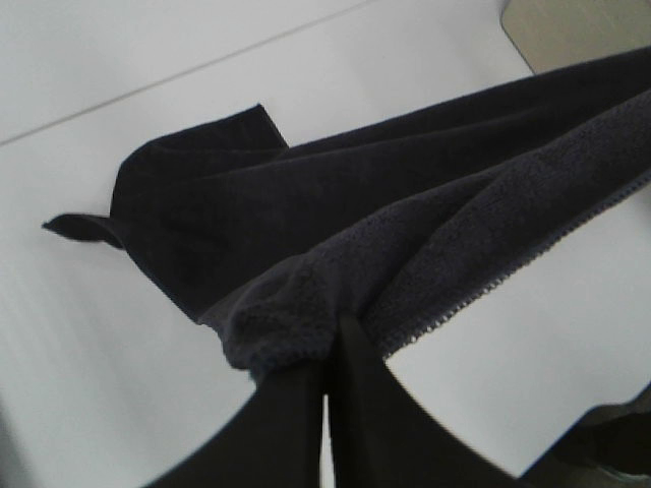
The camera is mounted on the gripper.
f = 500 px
Pixel <358, 74> is at a depth of 637 millimetres.
Comparing how far pixel <439, 440> and pixel <166, 445> are from the camera, the nearer is pixel <439, 440>.
Pixel <439, 440> and pixel <358, 74> are 608 millimetres apart.
Relative to the camera, pixel <295, 423> sits at a depth of 75 millimetres.
Checking pixel <167, 363> against pixel <105, 70>, the farther from the camera turns out to be pixel <105, 70>.
A string stretched from pixel <46, 271> to pixel <167, 363> would measure 143 millimetres.
Along the camera's viewing axis, pixel <46, 271> is 475 millimetres out.
